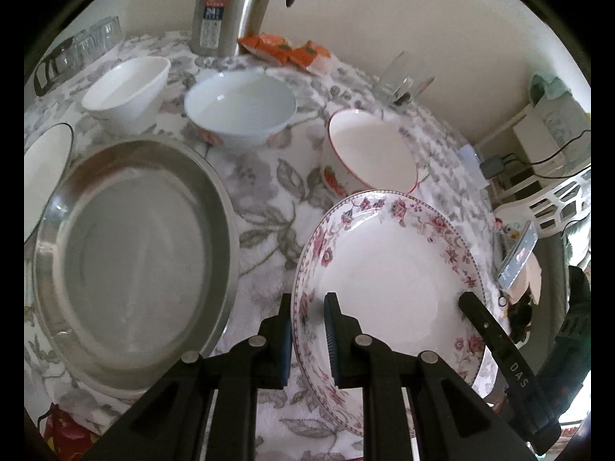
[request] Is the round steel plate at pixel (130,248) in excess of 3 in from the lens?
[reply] Yes
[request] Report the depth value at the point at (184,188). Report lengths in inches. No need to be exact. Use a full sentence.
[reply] The point at (184,188) has a depth from the camera of 7 in.
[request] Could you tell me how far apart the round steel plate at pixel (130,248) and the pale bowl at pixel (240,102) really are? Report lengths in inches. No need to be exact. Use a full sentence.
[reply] Measured in 3D, the distance from the round steel plate at pixel (130,248) to the pale bowl at pixel (240,102) is 8 in.
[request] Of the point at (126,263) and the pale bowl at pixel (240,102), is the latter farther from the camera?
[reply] Yes
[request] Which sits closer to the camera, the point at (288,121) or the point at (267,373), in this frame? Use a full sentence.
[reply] In the comparison between the point at (288,121) and the point at (267,373), the closer to the camera is the point at (267,373).
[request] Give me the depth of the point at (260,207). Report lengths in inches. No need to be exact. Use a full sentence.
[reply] Along the camera's viewing axis, the point at (260,207) is 8 in out.
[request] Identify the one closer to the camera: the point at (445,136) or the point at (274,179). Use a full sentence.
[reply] Between the point at (274,179) and the point at (445,136), the nearer to the camera turns out to be the point at (274,179).
